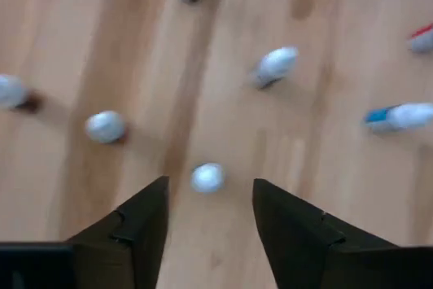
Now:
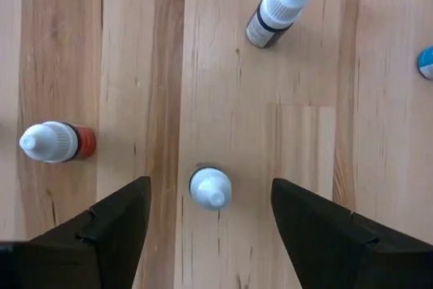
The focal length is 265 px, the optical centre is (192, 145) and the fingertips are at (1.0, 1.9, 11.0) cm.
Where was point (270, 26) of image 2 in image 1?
[266, 76]
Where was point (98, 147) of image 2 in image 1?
[130, 137]
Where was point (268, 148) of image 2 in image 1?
[254, 159]
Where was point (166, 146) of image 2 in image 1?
[179, 146]
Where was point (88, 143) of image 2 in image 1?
[124, 134]
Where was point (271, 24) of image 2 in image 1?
[267, 75]
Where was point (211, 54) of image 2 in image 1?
[222, 86]
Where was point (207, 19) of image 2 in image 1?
[223, 63]
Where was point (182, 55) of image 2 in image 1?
[202, 82]
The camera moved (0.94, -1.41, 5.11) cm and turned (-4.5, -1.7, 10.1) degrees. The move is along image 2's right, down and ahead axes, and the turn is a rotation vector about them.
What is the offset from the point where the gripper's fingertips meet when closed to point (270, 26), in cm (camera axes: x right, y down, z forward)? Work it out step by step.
Same point in image 1: (266, 76)
Lens distortion: small
Without the rotation = (266, 76) rotated by (4.5, 1.7, -10.1) degrees = (261, 40)
Parallax in y = 40 - 26 = 14 px
Pixels from centre = 40 - 145 = -105 px
Depth = (focal length · move down - pixels from centre · move ahead) / parallax = (265 · (-1.41) - (-105) · 5.11) / 14 = (-373.65 - (-536.55)) / 14 = 162.9 / 14 = 11.6 cm
Right of the camera = (x - centre x) · depth / focal length = (270 - 192) · 11.6 / 265 = 3.4 cm
Down from the camera = (y - centre y) · depth / focal length = (26 - 145) · 11.6 / 265 = -5.2 cm
From the fingertips = (right, down, depth) - fingertips = (3.4, -5.2, 11.6) - (1.0, 1.9, 11.0) = (2.4, -7.1, 0.6) cm
Between the fingers? no
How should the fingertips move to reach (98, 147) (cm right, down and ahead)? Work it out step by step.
Same point in image 1: (130, 137)
Lens distortion: small
Without the rotation = (130, 137) rotated by (4.5, 1.7, -10.1) degrees = (136, 127)
Parallax in x = 136 - 98 = 38 px
Pixels from centre = 136 - 192 = -56 px
Depth = (focal length · move right - pixels from centre · move ahead) / parallax = (265 · 0.94 - (-56) · 5.11) / 38 = (249.1 - (-286.16)) / 38 = 535.26 / 38 = 14.1 cm
Right of the camera = (x - centre x) · depth / focal length = (98 - 192) · 14.1 / 265 = -5.0 cm
Down from the camera = (y - centre y) · depth / focal length = (147 - 145) · 14.1 / 265 = 0.1 cm
From the fingertips = (right, down, depth) - fingertips = (-5.0, 0.1, 14.1) - (1.0, 1.9, 11.0) = (-6.0, -1.8, 3.1) cm
Between the fingers? no
